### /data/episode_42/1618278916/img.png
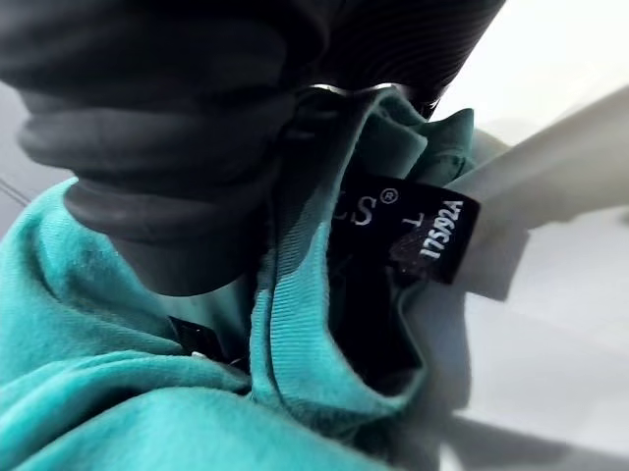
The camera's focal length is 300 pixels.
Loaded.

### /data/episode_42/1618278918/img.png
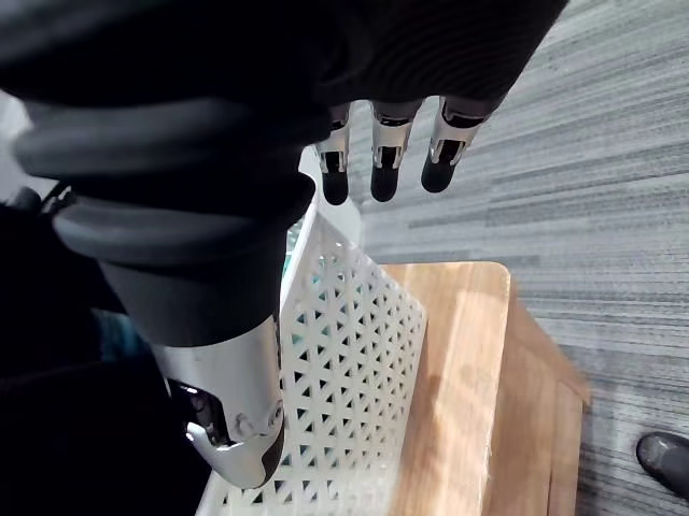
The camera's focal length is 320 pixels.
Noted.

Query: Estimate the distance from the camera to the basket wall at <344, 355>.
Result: approximately 21.6 centimetres
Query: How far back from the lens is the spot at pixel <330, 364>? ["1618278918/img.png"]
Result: approximately 20.6 centimetres
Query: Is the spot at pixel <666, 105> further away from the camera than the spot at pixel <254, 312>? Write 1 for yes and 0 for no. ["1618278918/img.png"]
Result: 1
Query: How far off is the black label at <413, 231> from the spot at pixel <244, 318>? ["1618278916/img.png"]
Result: approximately 4.6 centimetres
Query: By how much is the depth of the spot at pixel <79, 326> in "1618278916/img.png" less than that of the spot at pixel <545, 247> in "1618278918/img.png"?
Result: 62.9 centimetres
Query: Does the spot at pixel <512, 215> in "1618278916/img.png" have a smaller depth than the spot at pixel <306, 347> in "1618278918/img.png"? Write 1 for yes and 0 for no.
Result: 1
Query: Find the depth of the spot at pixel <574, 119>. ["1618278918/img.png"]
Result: approximately 75.0 centimetres
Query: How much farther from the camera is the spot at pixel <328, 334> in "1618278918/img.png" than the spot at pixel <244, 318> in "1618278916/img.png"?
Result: 13.0 centimetres
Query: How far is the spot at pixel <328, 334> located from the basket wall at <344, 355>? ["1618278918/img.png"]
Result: approximately 2.3 centimetres
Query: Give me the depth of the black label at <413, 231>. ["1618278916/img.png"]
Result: approximately 7.0 centimetres
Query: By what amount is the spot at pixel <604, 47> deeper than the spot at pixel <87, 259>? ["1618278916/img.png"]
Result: approximately 3.3 centimetres
